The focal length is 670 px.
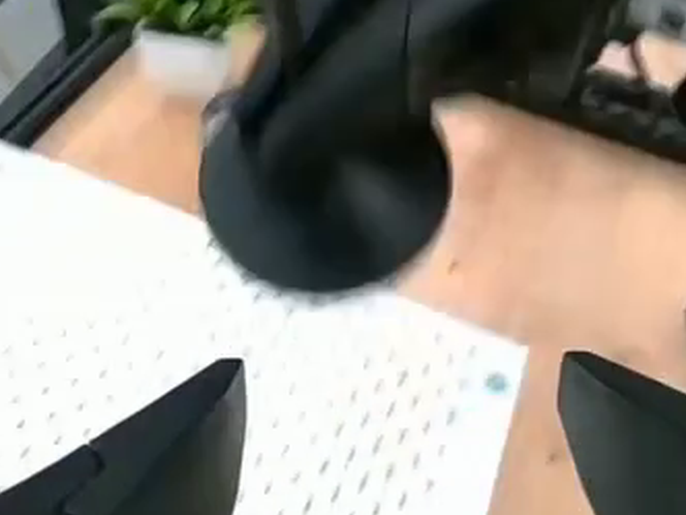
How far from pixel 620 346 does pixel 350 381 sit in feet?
0.867

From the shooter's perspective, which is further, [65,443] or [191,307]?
[191,307]

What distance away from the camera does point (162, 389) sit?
266 mm

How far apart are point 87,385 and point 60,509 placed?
8.63 inches

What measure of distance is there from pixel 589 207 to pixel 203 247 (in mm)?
348

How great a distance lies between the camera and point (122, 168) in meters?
0.508

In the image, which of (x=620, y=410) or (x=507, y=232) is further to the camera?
(x=507, y=232)

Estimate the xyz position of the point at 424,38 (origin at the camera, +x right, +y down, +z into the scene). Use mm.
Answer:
(17, -45, 136)

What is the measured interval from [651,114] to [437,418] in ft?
1.386

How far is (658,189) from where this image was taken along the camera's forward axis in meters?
0.557

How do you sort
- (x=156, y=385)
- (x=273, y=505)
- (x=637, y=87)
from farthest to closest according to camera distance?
(x=637, y=87) > (x=156, y=385) > (x=273, y=505)

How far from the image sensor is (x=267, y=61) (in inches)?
5.56

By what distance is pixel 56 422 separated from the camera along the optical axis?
0.833ft

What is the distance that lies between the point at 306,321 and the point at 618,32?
0.584ft

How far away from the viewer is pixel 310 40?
0.140 meters

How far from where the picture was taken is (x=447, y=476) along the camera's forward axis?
257mm

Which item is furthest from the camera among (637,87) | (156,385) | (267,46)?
(637,87)

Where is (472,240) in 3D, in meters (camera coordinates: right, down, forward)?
(0.097, -0.012, 0.503)

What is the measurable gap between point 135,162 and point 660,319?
40.6 cm

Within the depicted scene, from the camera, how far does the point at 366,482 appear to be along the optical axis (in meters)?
0.253

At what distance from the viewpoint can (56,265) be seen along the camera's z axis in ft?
0.967

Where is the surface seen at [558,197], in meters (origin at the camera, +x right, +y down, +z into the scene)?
(0.173, -0.048, 0.539)

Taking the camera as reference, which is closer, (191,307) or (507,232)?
(191,307)
